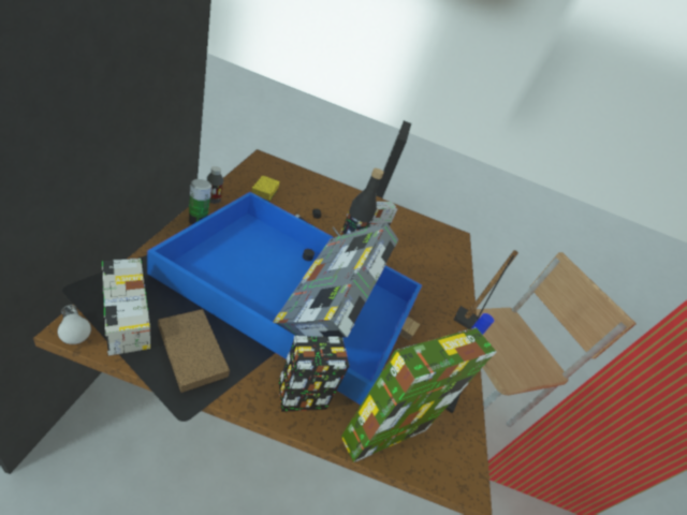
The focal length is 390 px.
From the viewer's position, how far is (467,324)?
44.75 inches

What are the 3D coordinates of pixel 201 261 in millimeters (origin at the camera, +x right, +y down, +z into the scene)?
(-377, 10, 1024)

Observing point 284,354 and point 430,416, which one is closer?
point 430,416

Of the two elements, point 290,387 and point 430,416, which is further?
point 430,416

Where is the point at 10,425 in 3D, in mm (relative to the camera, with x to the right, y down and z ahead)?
(-1009, 508, 1169)

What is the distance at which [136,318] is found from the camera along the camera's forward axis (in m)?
0.759

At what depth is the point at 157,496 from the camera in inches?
52.53

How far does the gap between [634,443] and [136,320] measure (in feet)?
5.537

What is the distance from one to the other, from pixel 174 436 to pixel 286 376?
1011mm

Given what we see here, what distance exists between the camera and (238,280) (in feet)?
3.319

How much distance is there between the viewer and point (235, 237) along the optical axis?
1.136 m

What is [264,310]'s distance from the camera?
0.962 meters

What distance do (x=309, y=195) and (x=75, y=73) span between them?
2.503 ft

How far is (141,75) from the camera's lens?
113.7cm

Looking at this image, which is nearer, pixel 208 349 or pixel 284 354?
pixel 208 349

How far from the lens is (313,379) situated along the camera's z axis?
721 mm

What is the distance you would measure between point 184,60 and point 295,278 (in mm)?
868
